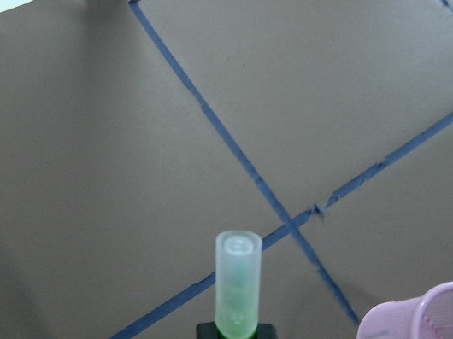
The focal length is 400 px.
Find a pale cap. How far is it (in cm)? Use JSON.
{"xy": [238, 271], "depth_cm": 14.8}
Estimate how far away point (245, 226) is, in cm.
40.8
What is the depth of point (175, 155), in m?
0.444
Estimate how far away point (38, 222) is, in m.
0.386
